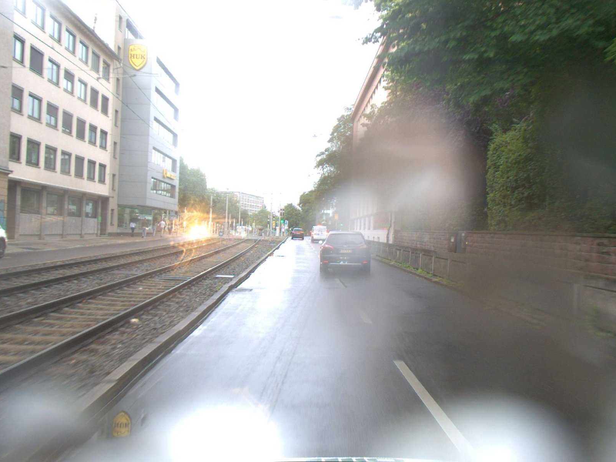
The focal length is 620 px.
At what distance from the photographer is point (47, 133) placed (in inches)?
1781

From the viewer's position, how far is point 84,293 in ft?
41.1

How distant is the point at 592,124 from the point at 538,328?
269 inches

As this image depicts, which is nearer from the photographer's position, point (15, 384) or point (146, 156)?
point (15, 384)

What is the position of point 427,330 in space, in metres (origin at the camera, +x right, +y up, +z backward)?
(1.87, -1.47, -9.65)

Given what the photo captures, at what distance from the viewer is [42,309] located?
1036cm

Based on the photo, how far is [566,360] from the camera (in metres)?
7.38

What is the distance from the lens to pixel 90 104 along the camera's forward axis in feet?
177

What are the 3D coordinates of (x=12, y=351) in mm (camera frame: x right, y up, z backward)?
(-3592, -1397, -7644)

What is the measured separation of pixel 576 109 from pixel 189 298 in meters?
11.0

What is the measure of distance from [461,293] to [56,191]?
130ft

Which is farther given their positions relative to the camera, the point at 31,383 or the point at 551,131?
the point at 551,131

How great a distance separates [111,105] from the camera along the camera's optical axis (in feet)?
196

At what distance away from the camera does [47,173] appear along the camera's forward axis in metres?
45.4

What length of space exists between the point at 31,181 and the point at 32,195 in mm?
3632

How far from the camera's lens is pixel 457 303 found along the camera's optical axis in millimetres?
13075

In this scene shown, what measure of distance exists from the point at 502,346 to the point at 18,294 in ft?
31.4

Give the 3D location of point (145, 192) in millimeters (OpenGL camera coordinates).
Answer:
(-16499, 3740, -63511)

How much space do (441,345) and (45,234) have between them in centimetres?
4248

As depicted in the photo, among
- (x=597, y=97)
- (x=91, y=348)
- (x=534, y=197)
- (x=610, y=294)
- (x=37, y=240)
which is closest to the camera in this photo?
(x=91, y=348)

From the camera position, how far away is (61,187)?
157ft

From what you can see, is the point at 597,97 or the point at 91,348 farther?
the point at 597,97

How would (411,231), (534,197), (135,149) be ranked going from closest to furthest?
(534,197) → (411,231) → (135,149)
